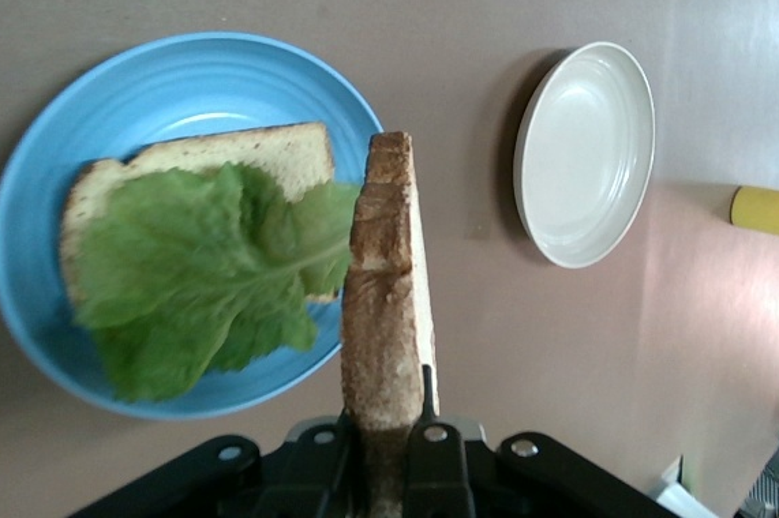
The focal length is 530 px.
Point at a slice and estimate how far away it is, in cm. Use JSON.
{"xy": [386, 296], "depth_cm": 12.9}
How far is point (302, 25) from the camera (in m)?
0.301
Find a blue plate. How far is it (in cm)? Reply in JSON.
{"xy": [208, 82], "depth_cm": 26.5}
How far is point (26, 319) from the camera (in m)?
0.223
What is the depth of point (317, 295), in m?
0.304
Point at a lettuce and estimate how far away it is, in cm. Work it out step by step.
Position in the image: (198, 269)
Edge pixels: (214, 171), (219, 370)
Size in the image = √((219 − 214)² + (370 − 171)²) = 199 px
True size ≈ 10.4 cm
Depth = focal length × true size / size in the image = 530 × 10.4 / 199 = 27.7 cm
